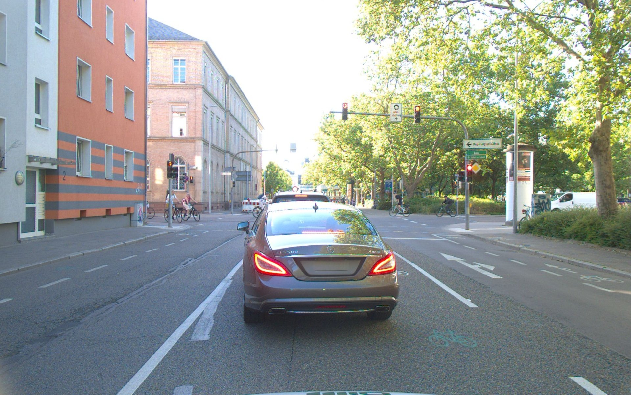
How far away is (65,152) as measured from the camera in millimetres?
18234

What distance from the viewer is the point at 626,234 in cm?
1507

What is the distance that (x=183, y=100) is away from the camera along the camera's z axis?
145 feet

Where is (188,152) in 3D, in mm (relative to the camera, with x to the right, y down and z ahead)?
(-10988, -3316, 44150)

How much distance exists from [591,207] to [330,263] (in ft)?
57.8

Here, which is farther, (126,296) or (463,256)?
(463,256)

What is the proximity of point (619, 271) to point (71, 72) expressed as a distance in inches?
703

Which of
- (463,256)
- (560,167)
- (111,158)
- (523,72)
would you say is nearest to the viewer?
(463,256)

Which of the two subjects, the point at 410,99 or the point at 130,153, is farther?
the point at 410,99

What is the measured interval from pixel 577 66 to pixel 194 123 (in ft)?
109

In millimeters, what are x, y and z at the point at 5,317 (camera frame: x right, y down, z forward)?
(-4139, 1534, 6962)

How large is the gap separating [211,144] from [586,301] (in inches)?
1543

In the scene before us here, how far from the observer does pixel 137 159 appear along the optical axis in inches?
1020

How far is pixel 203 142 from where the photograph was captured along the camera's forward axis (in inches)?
1749

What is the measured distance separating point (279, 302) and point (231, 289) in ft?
11.6

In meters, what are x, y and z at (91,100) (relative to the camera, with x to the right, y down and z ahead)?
(-8.82, -3.43, 20.47)

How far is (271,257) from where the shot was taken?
5.75 meters

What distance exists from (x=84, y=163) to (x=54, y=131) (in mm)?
2978

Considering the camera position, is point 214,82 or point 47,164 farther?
point 214,82

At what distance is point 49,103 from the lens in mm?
17302

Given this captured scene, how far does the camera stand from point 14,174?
49.4 ft

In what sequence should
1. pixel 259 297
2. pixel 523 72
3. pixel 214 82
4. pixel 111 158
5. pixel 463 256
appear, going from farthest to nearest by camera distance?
pixel 214 82 > pixel 111 158 > pixel 523 72 > pixel 463 256 > pixel 259 297

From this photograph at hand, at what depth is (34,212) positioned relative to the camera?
17513mm
